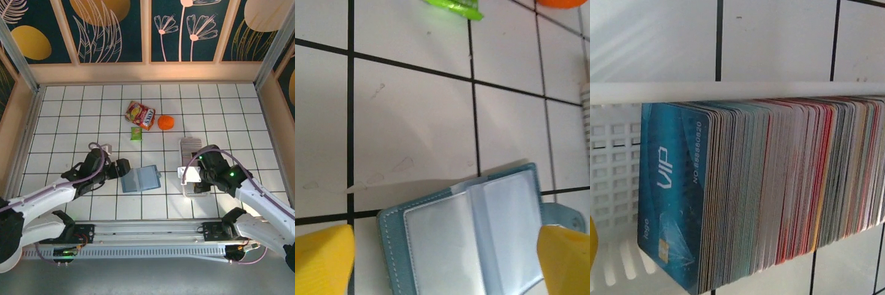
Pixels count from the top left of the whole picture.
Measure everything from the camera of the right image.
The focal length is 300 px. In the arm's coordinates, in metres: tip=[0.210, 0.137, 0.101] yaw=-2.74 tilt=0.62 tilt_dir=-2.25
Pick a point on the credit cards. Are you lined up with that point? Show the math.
Credit cards: at (778, 191)
Spot straight below the gripper: (686, 183)
Offset right in the image: about 0.043 m
Offset up in the image: about -0.011 m
Image right, in the arm's axes = (cos(yaw), sin(yaw)) = (cos(-2.74), sin(-2.74)) = (-0.920, -0.391)
Image up, in the arm's axes = (-sin(yaw), cos(yaw)) = (0.391, -0.920)
Move = offset right * image right + offset up * image up = 0.043 * (-0.920, -0.391) + (-0.011) * (0.391, -0.920) = (-0.044, -0.007) m
New position = tip + move = (0.210, 0.137) + (-0.044, -0.007) = (0.166, 0.130) m
Length of the move = sqrt((-0.044)^2 + (-0.007)^2) = 0.045 m
Lined up (within 0.02 m)? 0.045 >= 0.02, so no
